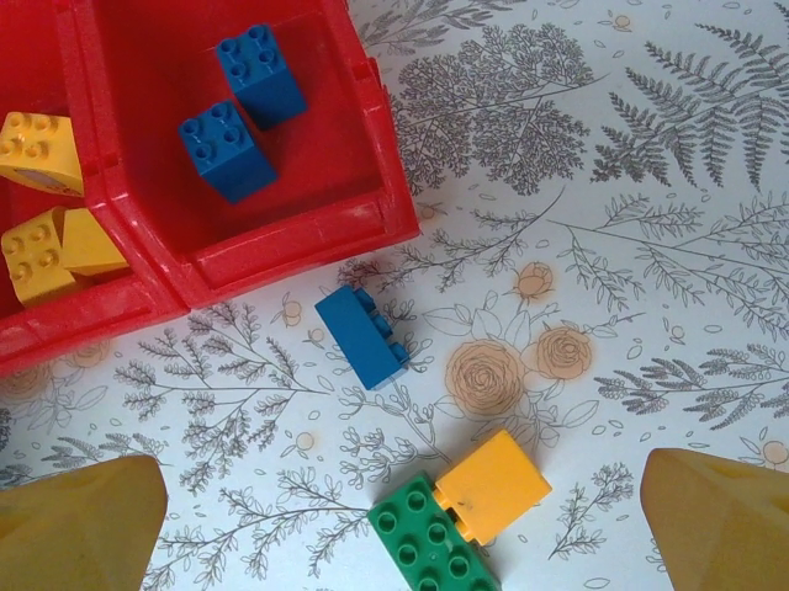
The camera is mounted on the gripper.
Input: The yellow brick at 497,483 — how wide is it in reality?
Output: 3.8cm
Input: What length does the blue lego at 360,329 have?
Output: 4.7cm
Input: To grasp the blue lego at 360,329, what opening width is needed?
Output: 2.4cm
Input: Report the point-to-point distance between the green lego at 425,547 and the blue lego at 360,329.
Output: 10.1cm
